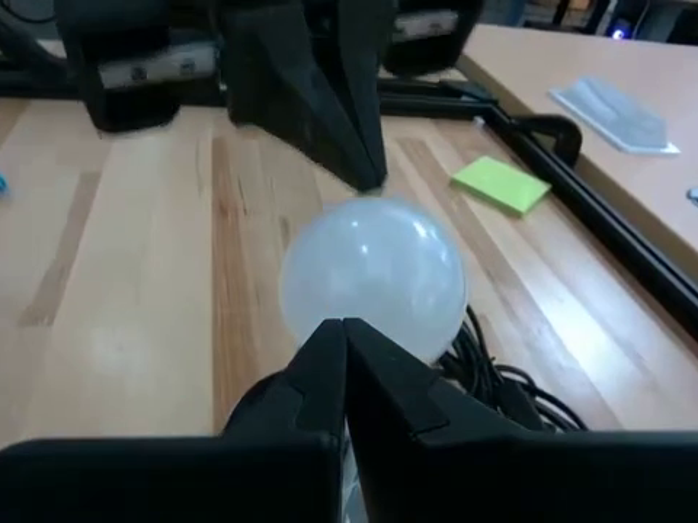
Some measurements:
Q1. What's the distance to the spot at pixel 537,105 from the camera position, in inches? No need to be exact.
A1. Approximately 26in

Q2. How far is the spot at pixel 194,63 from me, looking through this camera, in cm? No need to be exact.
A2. Approximately 20cm

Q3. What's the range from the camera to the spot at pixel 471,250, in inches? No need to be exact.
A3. Approximately 15in

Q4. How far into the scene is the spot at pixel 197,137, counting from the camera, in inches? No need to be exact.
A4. Approximately 18in

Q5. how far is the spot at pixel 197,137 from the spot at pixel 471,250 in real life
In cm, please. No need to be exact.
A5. Approximately 28cm

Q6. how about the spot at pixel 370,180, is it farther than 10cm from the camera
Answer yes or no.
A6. Yes

